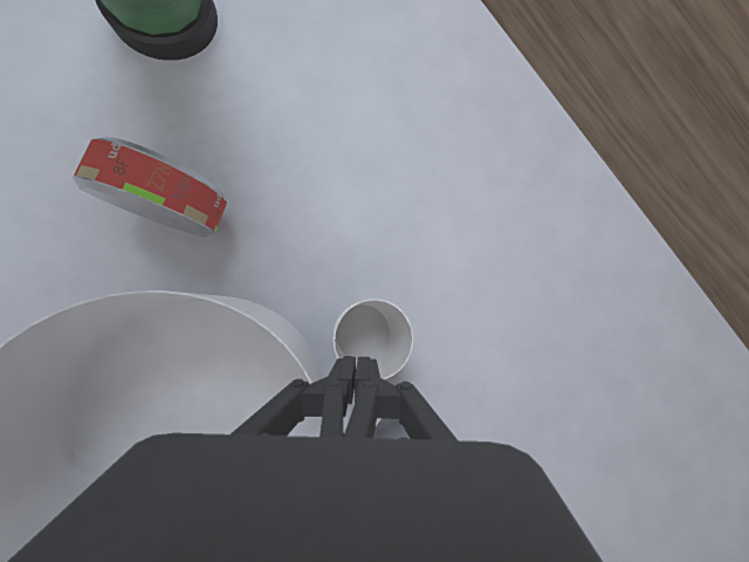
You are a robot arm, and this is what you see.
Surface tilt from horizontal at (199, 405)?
0°.
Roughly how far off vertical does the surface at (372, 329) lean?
90°.
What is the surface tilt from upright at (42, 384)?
0°.
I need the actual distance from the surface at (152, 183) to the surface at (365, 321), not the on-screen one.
18.5 cm.
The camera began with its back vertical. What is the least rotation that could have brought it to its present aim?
78°.
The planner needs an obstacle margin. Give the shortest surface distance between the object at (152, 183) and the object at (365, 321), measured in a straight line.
11.6 cm.
